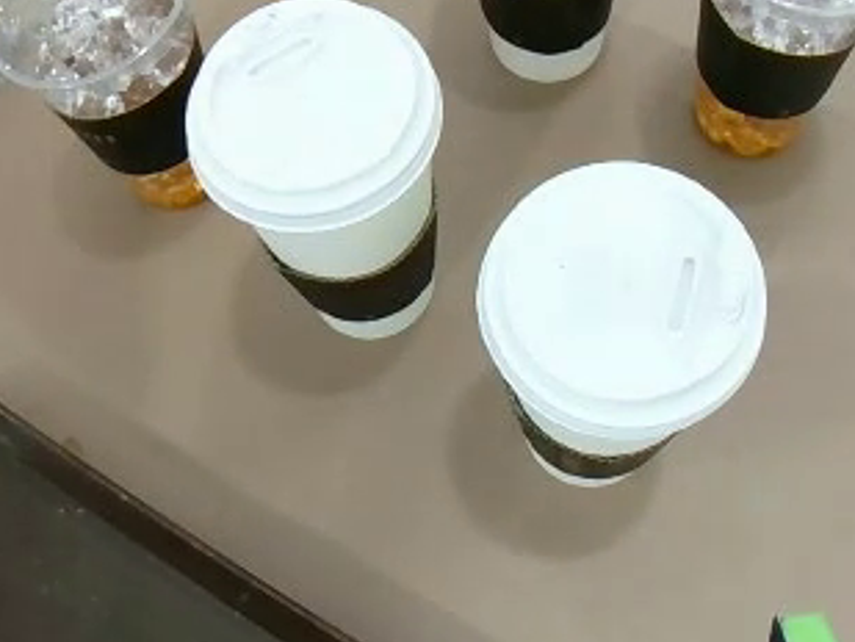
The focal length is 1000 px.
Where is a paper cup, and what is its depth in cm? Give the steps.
Location: (618, 294)
Endpoints: (557, 177), (682, 427)
Apparent size = sqrt((682 - 557)^2 + (427 - 177)^2) = 280 px
Actual size: about 8.8 cm
Distance from the camera = focal length * actual size / apparent size = 1000 * 8.8 / 280 = 31.4 cm
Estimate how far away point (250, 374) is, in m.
0.485
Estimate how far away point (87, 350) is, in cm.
50.2
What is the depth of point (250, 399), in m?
0.480
